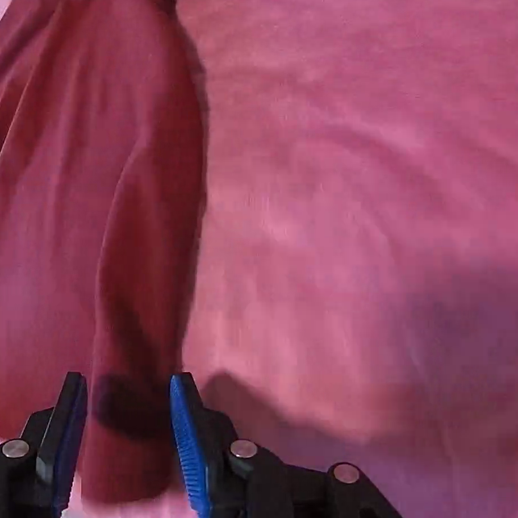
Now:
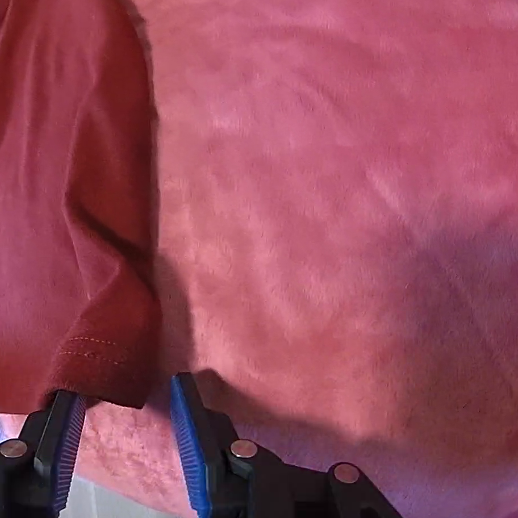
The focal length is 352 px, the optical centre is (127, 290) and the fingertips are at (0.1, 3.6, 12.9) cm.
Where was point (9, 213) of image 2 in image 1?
[29, 250]
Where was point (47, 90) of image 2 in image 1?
[87, 123]
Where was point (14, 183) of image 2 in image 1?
[39, 218]
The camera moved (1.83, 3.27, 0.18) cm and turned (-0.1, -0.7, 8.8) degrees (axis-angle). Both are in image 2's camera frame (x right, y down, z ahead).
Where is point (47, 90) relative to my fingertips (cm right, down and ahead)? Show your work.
Match in image 1: (87, 123)
Lens distortion: too large to triangulate
Estimated depth ≈ 18.5 cm
Right of the camera ≈ -4.9 cm
Down from the camera ≈ -12.2 cm
From the fingertips = (right, down, depth) - fingertips = (-4.9, -12.2, 18.5) - (0.1, 3.6, 12.9) = (-5.0, -15.8, 5.6) cm
Is that point where the fingertips would close? no
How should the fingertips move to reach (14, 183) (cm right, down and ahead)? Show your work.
Match in image 1: (39, 218)
Lens distortion: too large to triangulate
Estimated depth ≈ 19.8 cm
Right of the camera ≈ -6.8 cm
Down from the camera ≈ -6.5 cm
From the fingertips = (right, down, depth) - fingertips = (-6.8, -6.5, 19.8) - (0.1, 3.6, 12.9) = (-6.9, -10.1, 6.9) cm
Is that point where the fingertips would close? no
